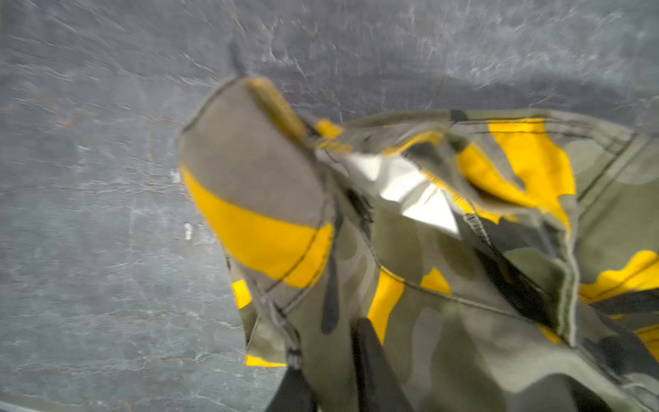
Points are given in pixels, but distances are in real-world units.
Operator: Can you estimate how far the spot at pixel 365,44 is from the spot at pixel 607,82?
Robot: ~20.7 cm
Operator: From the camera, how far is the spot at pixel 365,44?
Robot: ~18.6 cm
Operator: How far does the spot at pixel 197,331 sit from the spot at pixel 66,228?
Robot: ~14.9 cm
